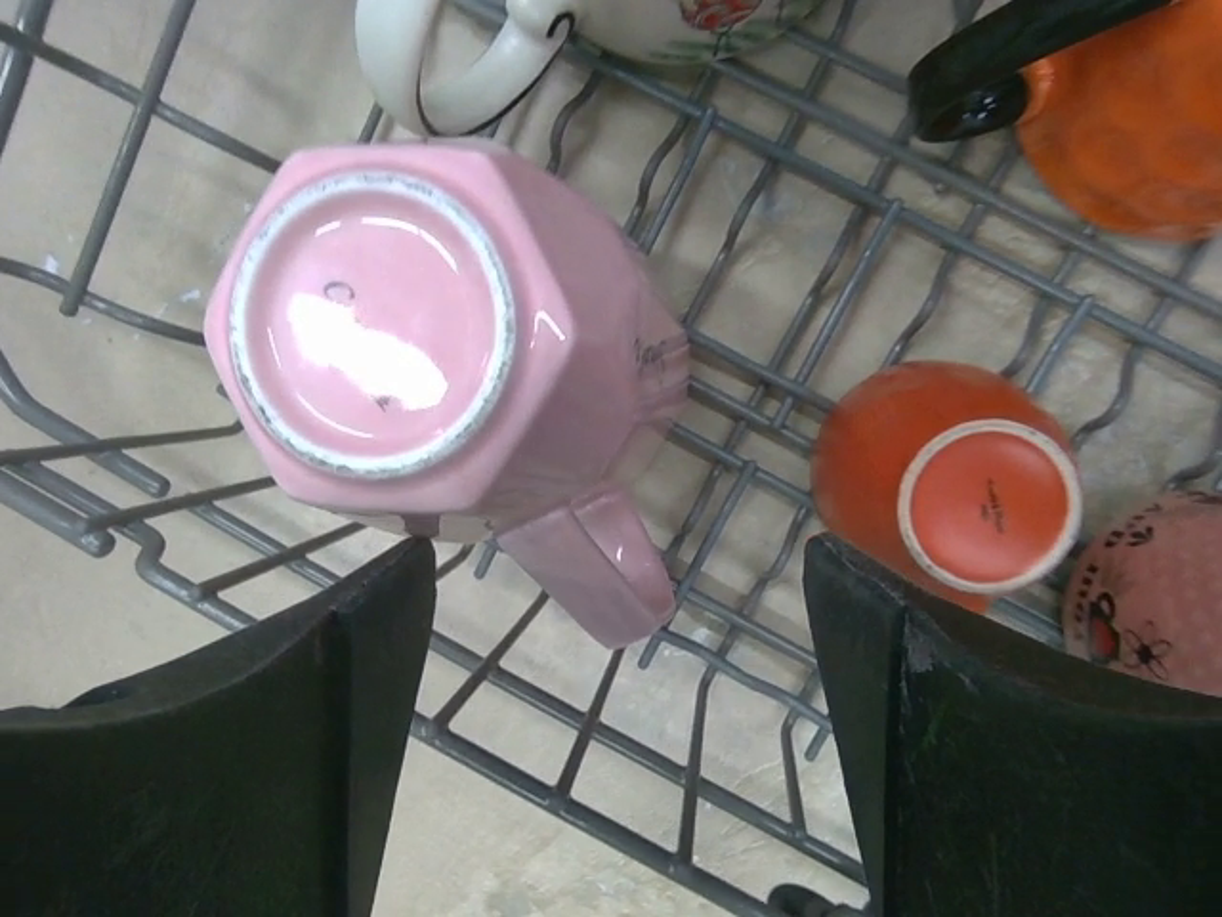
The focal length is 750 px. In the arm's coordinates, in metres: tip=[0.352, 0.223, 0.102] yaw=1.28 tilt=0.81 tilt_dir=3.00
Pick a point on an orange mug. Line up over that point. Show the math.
Orange mug: at (944, 472)
Going straight down, the gripper lands at: (627, 536)
Gap right in the picture ~ 0.067 m
Gap up in the picture ~ 0.013 m
Picture right, in the arm's axes = (cos(yaw), sin(yaw)) = (cos(1.28), sin(1.28)) = (0.287, 0.958)
Picture up, in the arm's axes = (-sin(yaw), cos(yaw)) = (-0.958, 0.287)
Move = gap right * picture right + gap up * picture up = 0.067 * (0.287, 0.958) + 0.013 * (-0.958, 0.287) = (0.007, 0.068) m
Goal = tip + move = (0.352, 0.223) + (0.007, 0.068) = (0.359, 0.291) m
Distance to move = sqrt(0.007**2 + 0.068**2) = 0.068 m
Already lined up (within 0.02 m)? 0.068 >= 0.02, so no
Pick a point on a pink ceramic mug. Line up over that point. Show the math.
Pink ceramic mug: at (447, 348)
Going straight down, the gripper lands at: (627, 536)
Gap right in the picture ~ -0.019 m
Gap up in the picture ~ 0.037 m
Picture right, in the arm's axes = (cos(yaw), sin(yaw)) = (cos(1.28), sin(1.28)) = (0.287, 0.958)
Picture up, in the arm's axes = (-sin(yaw), cos(yaw)) = (-0.958, 0.287)
Move = gap right * picture right + gap up * picture up = -0.019 * (0.287, 0.958) + 0.037 * (-0.958, 0.287) = (-0.041, -0.008) m
Goal = tip + move = (0.352, 0.223) + (-0.041, -0.008) = (0.311, 0.215) m
Distance to move = sqrt((-0.041)**2 + (-0.008)**2) = 0.042 m
Already lined up (within 0.02 m)? 0.042 >= 0.02, so no
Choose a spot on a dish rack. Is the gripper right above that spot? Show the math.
Dish rack: at (951, 258)
Going straight down, the gripper lands at: (627, 536)
Gap right in the picture ~ 0.084 m
Gap up in the picture ~ 0.068 m
Picture right, in the arm's axes = (cos(yaw), sin(yaw)) = (cos(1.28), sin(1.28)) = (0.287, 0.958)
Picture up, in the arm's axes = (-sin(yaw), cos(yaw)) = (-0.958, 0.287)
Move = gap right * picture right + gap up * picture up = 0.084 * (0.287, 0.958) + 0.068 * (-0.958, 0.287) = (-0.041, 0.100) m
Goal = tip + move = (0.352, 0.223) + (-0.041, 0.100) = (0.311, 0.323) m
Distance to move = sqrt((-0.041)**2 + 0.100**2) = 0.108 m
Lined up (within 0.02 m)? 0.108 >= 0.02, so no
